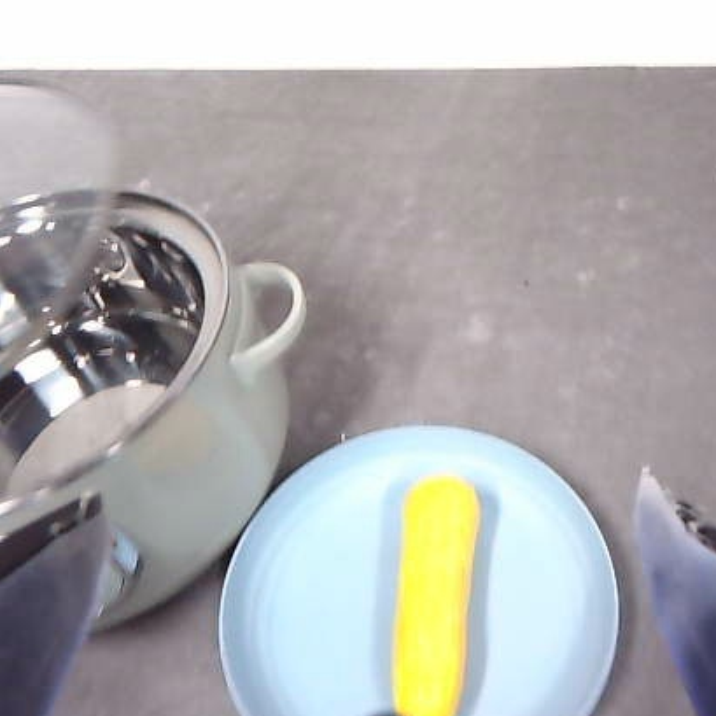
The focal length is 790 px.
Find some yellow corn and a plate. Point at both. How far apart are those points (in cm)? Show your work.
Yellow corn: at (442, 505), depth ≈ 41.0 cm
Plate: at (310, 592), depth ≈ 42.6 cm
Gap across the image ≈ 8.6 cm
Depth gap = 42.6 - 41.0 = 1.6 cm
Straight-line distance = sqrt(gap across the image^2 + depth gap^2) = sqrt(8.6^2 + 1.6^2) = 8.7 cm
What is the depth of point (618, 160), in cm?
63.5
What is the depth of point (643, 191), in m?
0.60
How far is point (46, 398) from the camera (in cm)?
50.7
